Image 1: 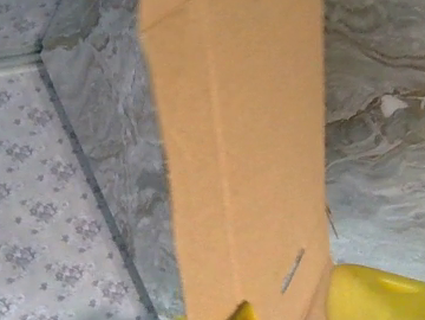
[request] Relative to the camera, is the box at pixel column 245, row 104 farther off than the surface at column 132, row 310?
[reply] nope
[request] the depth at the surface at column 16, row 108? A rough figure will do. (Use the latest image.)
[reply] approx. 0.82 m
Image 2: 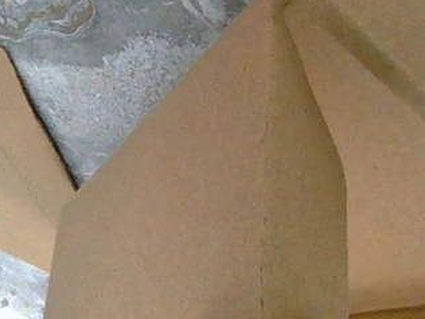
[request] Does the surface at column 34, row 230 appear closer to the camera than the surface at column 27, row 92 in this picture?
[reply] nope
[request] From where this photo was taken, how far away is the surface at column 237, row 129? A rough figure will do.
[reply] approx. 0.11 m
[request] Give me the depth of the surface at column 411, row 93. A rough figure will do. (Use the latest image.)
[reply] approx. 0.10 m
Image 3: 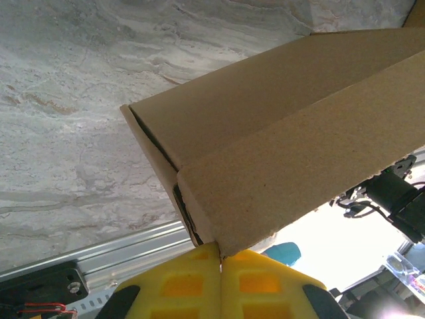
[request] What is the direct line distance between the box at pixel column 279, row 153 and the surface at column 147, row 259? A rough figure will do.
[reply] approx. 0.31 m
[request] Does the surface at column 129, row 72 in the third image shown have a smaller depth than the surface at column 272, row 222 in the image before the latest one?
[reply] nope
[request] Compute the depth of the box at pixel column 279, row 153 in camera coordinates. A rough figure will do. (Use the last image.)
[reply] approx. 0.10 m
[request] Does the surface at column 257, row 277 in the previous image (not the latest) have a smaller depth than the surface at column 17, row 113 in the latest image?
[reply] yep
